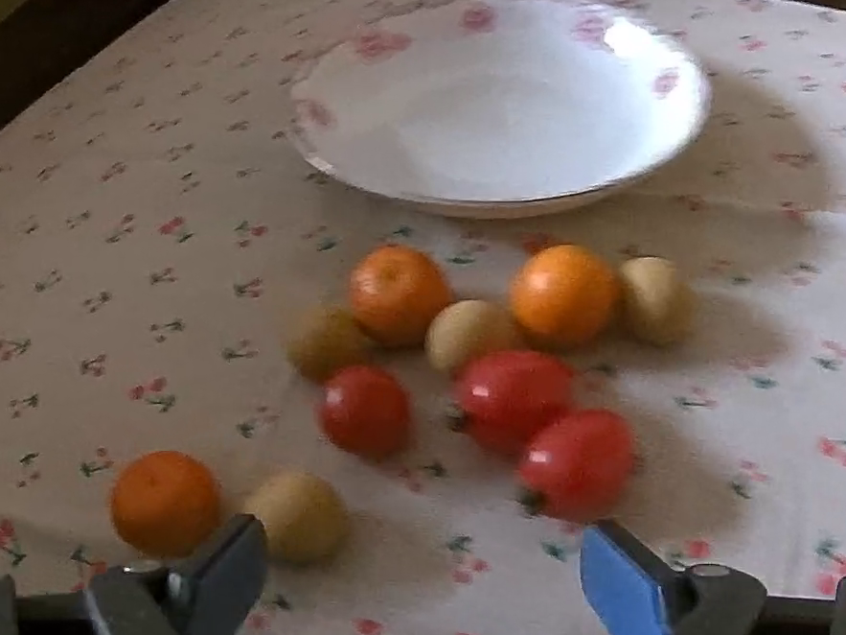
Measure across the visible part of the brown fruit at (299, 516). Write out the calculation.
True span ~ 2.8 cm
Opposite edges: (276, 475), (325, 561)
Span in the image = sqrt((325 - 276)**2 + (561 - 475)**2) = 99 px
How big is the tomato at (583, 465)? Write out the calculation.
True span ~ 3.5 cm
Opposite edges: (533, 502), (632, 431)
Span in the image = sqrt((632 - 533)**2 + (502 - 431)**2) = 122 px
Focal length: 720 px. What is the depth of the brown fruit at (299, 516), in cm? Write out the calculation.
Distance from the camera = focal length * true span / span in the image = 720 * 2.8 / 99 = 20.4 cm
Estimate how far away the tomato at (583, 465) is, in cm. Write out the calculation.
Distance from the camera = focal length * true span / span in the image = 720 * 3.5 / 122 = 20.7 cm
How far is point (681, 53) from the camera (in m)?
0.292
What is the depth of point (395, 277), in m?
0.234
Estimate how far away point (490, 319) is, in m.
0.227
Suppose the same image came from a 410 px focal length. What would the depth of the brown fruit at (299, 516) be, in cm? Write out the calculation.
Distance from the camera = focal length * true span / span in the image = 410 * 2.8 / 99 = 11.6 cm
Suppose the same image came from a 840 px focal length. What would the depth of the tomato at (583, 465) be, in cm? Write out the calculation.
Distance from the camera = focal length * true span / span in the image = 840 * 3.5 / 122 = 24.1 cm
